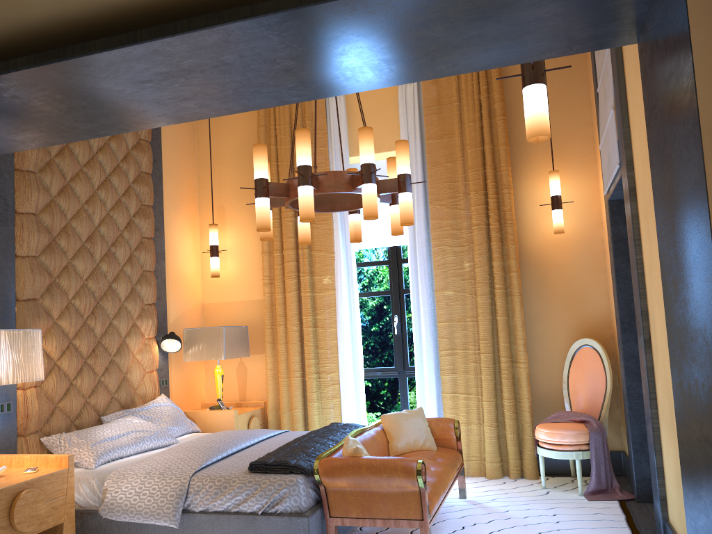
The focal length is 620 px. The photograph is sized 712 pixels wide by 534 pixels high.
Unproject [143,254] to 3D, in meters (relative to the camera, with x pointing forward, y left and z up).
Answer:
(5.33, 1.83, 0.22)

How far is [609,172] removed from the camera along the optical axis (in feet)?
13.7

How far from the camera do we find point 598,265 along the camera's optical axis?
17.3ft

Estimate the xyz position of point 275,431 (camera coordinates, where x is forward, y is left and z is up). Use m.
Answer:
(4.84, 0.63, -1.19)

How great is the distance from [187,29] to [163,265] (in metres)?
4.29

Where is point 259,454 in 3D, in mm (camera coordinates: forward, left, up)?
(3974, 621, -1124)

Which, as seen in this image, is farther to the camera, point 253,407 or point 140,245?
point 253,407

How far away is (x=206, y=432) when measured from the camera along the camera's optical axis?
547 cm

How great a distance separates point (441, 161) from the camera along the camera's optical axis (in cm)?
557

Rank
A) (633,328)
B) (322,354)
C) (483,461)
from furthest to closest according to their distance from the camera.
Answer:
(322,354) > (483,461) > (633,328)

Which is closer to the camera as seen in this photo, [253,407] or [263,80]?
[263,80]

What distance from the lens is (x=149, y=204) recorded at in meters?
5.48

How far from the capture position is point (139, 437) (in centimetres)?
436

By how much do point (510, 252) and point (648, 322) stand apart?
197 cm

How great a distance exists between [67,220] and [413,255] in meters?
2.88

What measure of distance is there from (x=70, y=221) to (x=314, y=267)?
7.14ft

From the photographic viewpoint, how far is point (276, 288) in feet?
19.3

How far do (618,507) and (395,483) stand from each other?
6.19ft

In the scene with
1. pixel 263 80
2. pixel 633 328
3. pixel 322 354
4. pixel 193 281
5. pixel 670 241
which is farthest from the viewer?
pixel 193 281

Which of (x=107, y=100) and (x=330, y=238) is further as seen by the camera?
(x=330, y=238)

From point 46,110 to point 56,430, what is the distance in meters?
2.86

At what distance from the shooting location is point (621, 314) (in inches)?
175

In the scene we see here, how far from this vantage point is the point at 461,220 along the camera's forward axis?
18.0ft
